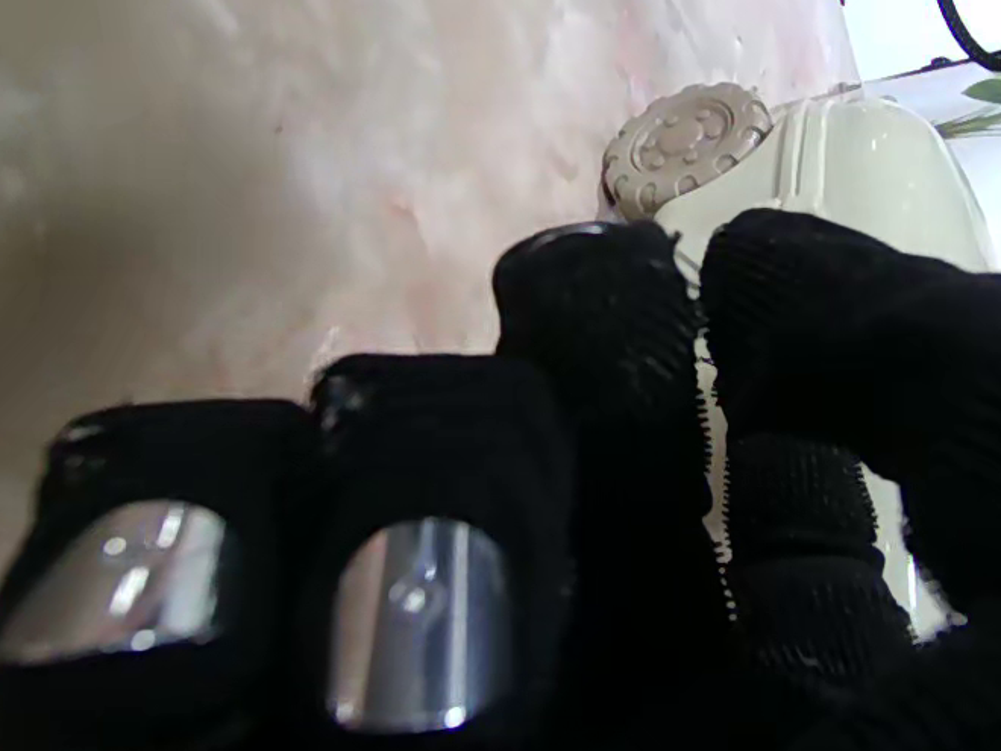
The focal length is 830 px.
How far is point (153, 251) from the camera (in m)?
0.130
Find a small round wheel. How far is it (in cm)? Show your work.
Location: (687, 143)
Edge pixels: (602, 190), (757, 95)
Span in pixels = sqrt((757 - 602)^2 + (190 - 95)^2) = 182 px
Actual span ≈ 6.1 cm
Depth = focal length * actual span / span in pixels = 830 * 6.1 / 182 = 27.8 cm
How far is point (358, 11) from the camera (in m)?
0.186
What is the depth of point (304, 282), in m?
0.158
